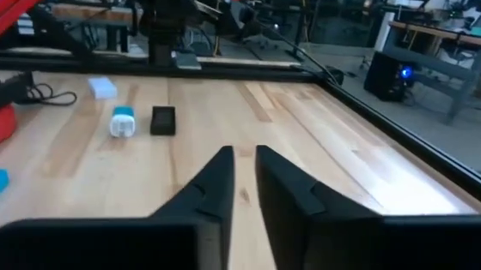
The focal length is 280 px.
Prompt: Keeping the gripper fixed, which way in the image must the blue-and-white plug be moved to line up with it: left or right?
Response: right

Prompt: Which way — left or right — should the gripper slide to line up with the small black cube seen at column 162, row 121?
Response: left

